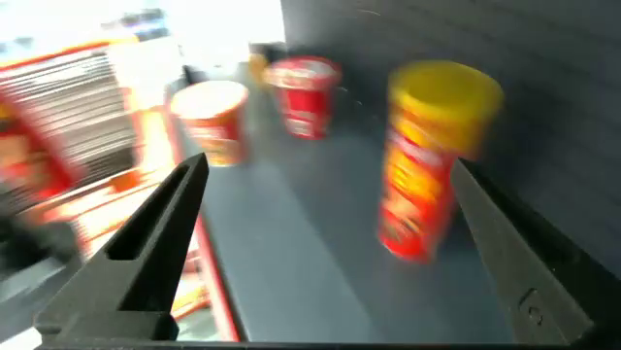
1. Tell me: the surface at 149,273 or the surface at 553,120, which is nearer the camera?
The surface at 149,273 sits closer.
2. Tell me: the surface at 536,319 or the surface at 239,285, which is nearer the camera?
The surface at 536,319 sits closer.
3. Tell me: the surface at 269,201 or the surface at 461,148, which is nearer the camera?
The surface at 461,148 sits closer.
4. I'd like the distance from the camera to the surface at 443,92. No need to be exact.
About 262mm.
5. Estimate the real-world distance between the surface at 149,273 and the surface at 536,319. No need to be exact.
I get 95mm.
